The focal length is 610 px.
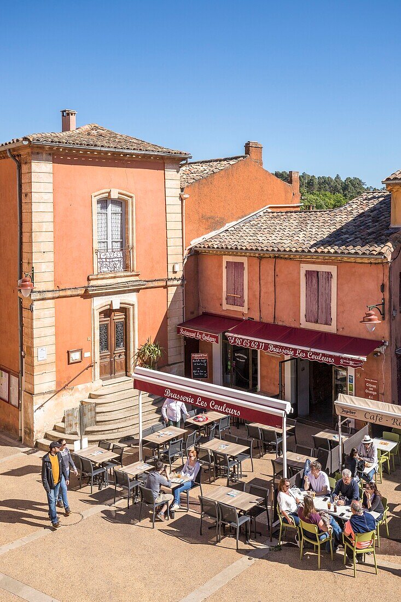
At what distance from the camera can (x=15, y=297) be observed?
18719 mm

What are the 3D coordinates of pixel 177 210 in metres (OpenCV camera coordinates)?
(-0.81, -3.18, 21.30)

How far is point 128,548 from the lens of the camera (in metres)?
12.0

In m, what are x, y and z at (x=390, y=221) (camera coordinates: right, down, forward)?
(5.74, -2.40, 18.30)

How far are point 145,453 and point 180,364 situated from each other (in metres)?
5.21

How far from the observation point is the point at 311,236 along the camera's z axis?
1984cm

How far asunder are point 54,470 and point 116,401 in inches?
242

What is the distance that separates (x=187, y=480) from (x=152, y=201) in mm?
10245

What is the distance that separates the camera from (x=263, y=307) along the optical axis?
800 inches

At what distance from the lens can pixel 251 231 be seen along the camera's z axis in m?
22.0

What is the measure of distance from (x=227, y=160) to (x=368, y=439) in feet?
48.3

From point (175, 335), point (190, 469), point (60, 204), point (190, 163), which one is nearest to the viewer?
point (190, 469)

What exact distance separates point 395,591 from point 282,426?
12.0 ft

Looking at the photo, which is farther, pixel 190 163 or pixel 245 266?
pixel 190 163

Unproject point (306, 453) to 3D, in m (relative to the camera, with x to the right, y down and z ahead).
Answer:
(2.67, 3.83, 15.27)

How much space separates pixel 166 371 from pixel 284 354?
15.5ft

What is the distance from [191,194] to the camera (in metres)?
21.9

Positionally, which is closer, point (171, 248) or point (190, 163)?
point (171, 248)

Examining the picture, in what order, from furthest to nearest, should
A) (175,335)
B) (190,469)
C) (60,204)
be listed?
(175,335), (60,204), (190,469)

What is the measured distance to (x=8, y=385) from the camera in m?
19.3

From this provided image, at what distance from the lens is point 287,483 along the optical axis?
1205cm

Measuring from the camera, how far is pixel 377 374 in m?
17.6

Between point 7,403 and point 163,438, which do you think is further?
point 7,403
